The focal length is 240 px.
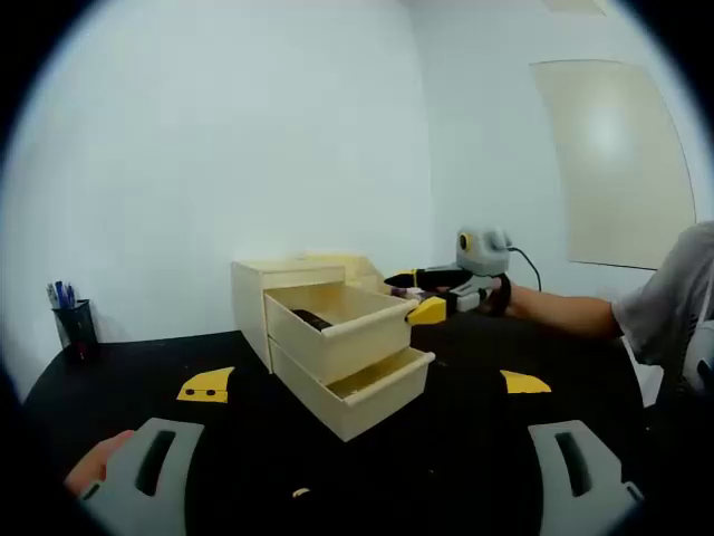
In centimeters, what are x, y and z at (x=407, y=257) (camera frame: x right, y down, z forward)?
(15.7, -3.5, 80.0)

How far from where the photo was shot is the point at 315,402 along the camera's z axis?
0.678 feet

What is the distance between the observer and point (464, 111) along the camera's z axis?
0.72 metres

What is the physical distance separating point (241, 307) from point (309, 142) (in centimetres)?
41.4

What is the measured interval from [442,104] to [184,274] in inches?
41.91

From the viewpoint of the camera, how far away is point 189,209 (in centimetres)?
36.0

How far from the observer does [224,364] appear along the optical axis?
0.30 m

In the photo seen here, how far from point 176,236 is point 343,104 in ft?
1.81

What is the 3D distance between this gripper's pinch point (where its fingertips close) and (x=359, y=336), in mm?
83

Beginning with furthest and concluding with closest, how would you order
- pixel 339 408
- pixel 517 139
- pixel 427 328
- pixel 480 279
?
pixel 517 139 > pixel 427 328 > pixel 480 279 > pixel 339 408

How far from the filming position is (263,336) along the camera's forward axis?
29.3cm

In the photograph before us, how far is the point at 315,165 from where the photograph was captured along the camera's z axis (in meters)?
0.54

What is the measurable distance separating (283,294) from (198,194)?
0.28m

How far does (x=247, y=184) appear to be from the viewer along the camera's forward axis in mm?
435

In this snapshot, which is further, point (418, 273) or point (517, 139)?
point (517, 139)

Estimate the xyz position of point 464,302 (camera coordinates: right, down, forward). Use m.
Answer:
(0.121, 0.041, 0.260)

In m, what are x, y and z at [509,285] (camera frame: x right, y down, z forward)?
(0.215, 0.026, 0.297)

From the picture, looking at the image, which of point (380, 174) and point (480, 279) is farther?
point (380, 174)

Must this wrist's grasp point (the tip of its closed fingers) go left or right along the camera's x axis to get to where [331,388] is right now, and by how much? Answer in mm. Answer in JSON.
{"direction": "left", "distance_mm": 35}

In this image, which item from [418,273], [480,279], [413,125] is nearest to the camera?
[480,279]

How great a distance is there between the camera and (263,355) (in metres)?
0.31

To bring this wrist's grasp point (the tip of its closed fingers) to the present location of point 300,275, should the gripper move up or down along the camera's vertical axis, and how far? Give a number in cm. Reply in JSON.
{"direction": "up", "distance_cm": 4.0}

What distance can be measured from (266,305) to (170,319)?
27.2 centimetres

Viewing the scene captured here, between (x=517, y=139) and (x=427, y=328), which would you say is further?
(x=517, y=139)

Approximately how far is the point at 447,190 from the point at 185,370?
936 millimetres

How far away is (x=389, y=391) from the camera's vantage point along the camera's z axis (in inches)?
8.12

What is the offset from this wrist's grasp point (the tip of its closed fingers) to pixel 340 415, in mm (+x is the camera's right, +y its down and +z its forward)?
(-16, 76, 49)
